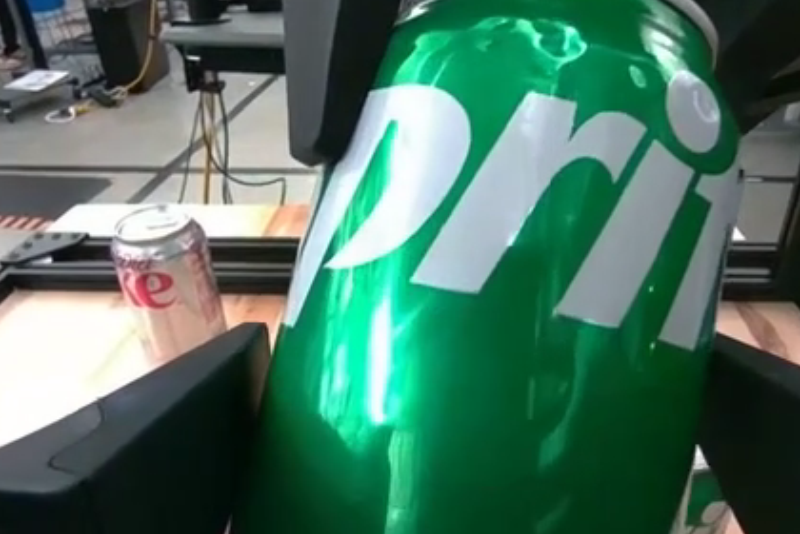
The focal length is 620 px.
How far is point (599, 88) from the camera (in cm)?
7.2
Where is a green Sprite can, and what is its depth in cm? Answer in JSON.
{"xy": [492, 353], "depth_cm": 6.8}
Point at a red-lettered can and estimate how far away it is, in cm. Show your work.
Pixel: (160, 254)
Edge pixels: (122, 292), (210, 268)
Size in pixels = sqrt((210 - 122)^2 + (292 - 268)^2) = 91 px
Real size ≈ 6.3 cm
Depth = focal length * real size / size in pixels = 620 * 6.3 / 91 = 42.9 cm
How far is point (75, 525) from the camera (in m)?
0.06
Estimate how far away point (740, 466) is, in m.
0.09
